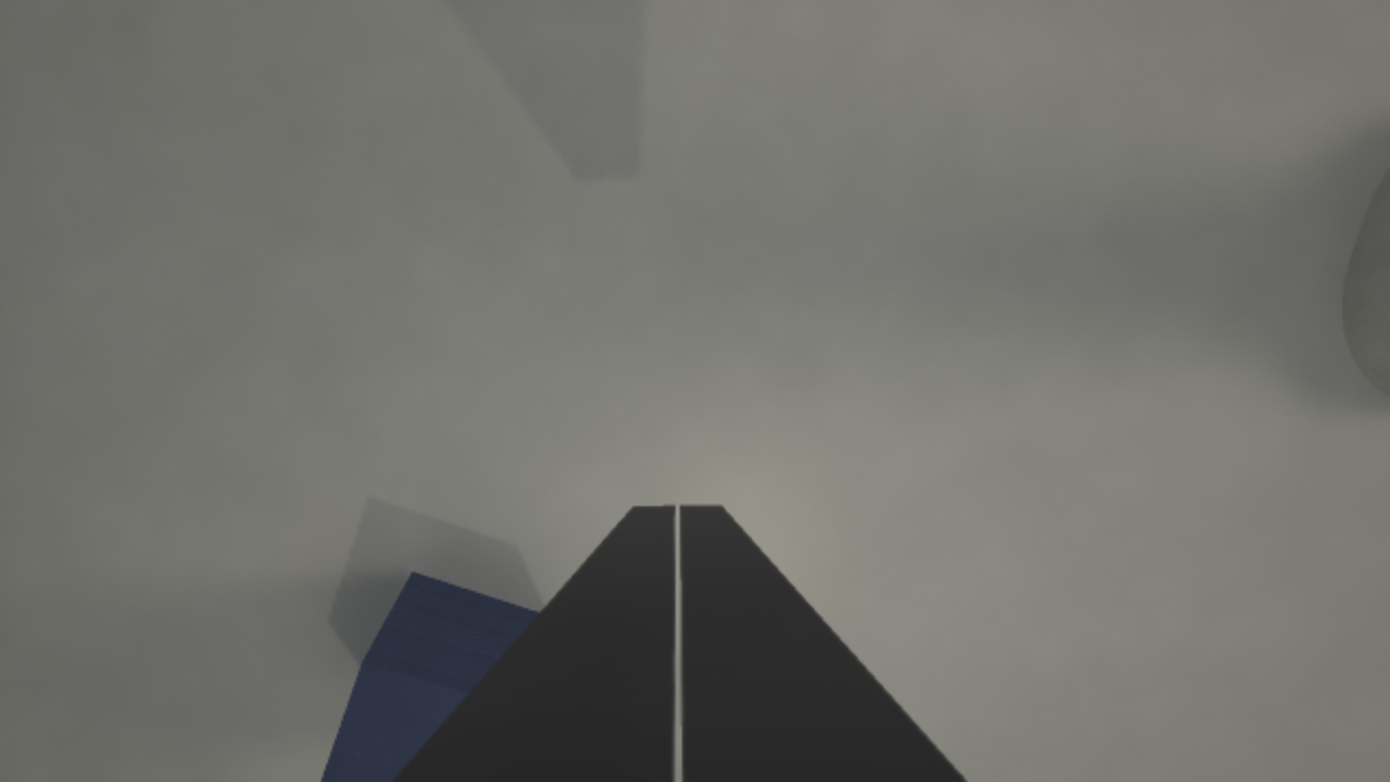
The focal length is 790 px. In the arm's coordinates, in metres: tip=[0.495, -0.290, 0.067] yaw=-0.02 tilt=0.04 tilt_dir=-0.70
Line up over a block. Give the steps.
Block: pixel (420, 674)
Going straight down, the gripper lands at: (667, 383)
Error right in the image: about -0.067 m
Error up in the image: about -0.067 m
Image right, in the arm's axes = (cos(yaw), sin(yaw)) = (cos(-0.02), sin(-0.02)) = (1.000, -0.020)
Image up, in the arm's axes = (-sin(yaw), cos(yaw)) = (0.020, 1.000)
Move = error right * image right + error up * image up = -0.067 * (1.000, -0.020) + (-0.067) * (0.020, 1.000) = (-0.068, -0.066) m
New position = tip + move = (0.495, -0.290) + (-0.068, -0.066) = (0.427, -0.356) m
Distance to move = sqrt((-0.068)^2 + (-0.066)^2) = 0.095 m
Already lined up (within 0.02 m)? 0.095 >= 0.02, so no
